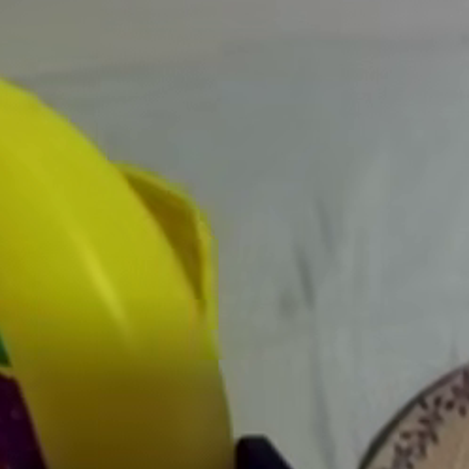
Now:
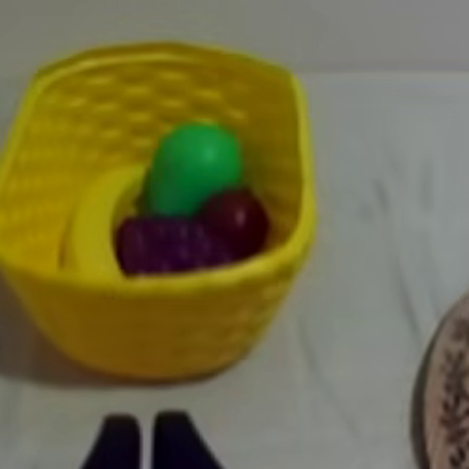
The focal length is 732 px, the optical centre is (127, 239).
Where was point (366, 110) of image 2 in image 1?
[296, 135]
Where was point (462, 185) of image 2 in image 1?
[405, 257]
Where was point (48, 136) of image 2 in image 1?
out of view
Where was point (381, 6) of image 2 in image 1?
out of view
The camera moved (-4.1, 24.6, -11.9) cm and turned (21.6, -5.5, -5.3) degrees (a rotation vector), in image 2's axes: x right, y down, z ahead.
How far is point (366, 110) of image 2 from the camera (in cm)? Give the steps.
Match in image 1: (296, 135)
Lens distortion: too large to triangulate
Depth: about 61.3 cm
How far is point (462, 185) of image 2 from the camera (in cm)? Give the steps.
Match in image 1: (405, 257)
Lens distortion: too large to triangulate
Depth: about 53.6 cm
